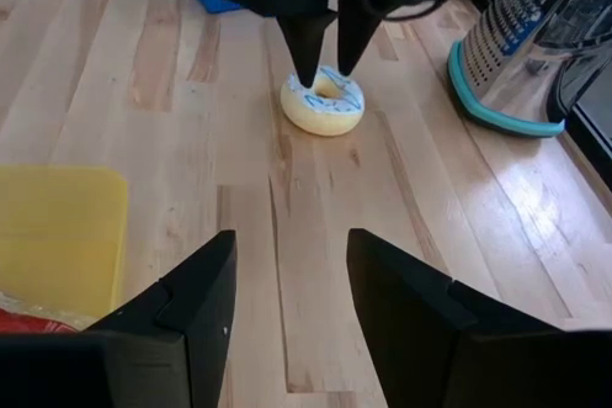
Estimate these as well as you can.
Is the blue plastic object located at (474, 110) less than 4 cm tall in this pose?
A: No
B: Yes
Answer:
B
